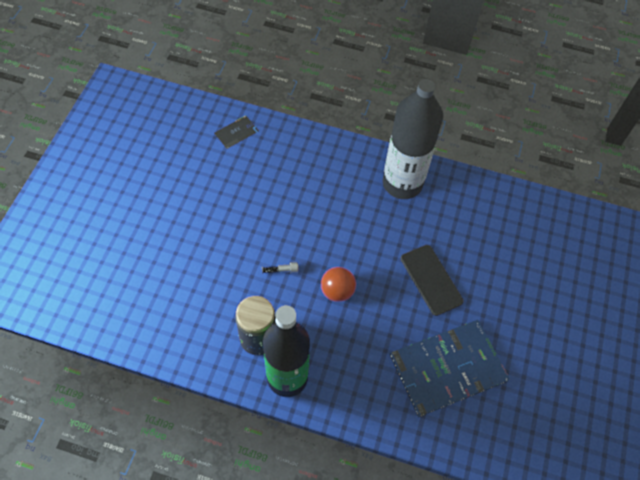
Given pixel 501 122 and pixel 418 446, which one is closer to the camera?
pixel 418 446

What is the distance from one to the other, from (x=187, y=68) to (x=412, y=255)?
156.4 centimetres

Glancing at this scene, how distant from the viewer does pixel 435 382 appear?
130.4 centimetres

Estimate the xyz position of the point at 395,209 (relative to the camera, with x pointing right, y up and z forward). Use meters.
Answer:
(0.158, 0.064, 1.491)

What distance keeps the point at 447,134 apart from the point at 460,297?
50.43 inches

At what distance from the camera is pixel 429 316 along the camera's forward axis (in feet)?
4.523

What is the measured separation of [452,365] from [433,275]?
0.188 metres

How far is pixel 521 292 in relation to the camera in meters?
1.409

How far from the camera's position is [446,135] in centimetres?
255.7

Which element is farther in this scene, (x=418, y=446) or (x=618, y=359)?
(x=618, y=359)

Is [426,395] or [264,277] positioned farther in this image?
[264,277]

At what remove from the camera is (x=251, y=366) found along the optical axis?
1.320m

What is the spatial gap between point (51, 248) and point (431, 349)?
2.542 ft

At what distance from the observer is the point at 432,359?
1.325 meters

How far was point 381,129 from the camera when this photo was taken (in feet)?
8.399

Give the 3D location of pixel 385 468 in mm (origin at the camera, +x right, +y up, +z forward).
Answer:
(184, -642, 1998)

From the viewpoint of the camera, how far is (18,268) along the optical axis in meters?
1.399
